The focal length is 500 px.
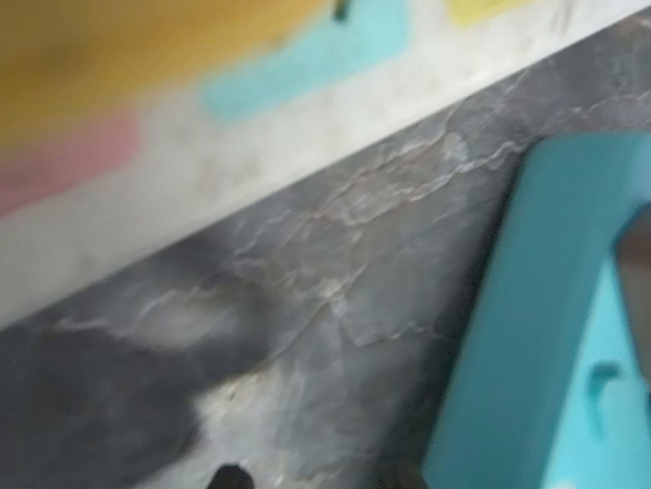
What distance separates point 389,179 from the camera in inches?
4.60

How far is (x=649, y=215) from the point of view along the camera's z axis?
0.383 ft

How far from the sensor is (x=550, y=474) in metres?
0.11

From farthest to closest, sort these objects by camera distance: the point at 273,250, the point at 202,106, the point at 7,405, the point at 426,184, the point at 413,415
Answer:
the point at 413,415 → the point at 426,184 → the point at 273,250 → the point at 7,405 → the point at 202,106

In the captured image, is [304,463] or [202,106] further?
[304,463]

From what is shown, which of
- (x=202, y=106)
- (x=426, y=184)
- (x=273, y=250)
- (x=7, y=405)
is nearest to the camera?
(x=202, y=106)

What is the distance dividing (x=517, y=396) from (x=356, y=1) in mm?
91

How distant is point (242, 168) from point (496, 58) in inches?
1.97

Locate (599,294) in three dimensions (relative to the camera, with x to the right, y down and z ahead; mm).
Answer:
(60, 10, 113)

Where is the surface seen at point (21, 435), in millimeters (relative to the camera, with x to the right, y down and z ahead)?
(-51, 30, 85)

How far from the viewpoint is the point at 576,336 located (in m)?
0.11

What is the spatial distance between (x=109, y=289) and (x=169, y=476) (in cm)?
4.1

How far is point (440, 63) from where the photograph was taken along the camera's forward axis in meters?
0.08

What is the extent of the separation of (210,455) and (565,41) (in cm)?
10.5

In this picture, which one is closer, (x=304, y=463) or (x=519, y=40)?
(x=519, y=40)

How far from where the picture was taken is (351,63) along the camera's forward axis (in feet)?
0.23

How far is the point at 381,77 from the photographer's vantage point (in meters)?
0.07

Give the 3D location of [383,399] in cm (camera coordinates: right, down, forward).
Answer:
(1.5, 3.8, 13.7)

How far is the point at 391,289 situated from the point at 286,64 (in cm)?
7.4

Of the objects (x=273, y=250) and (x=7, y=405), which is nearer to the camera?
(x=7, y=405)

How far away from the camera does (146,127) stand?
0.183 ft

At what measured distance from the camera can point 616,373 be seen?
0.12 m

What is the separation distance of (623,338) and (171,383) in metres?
0.10
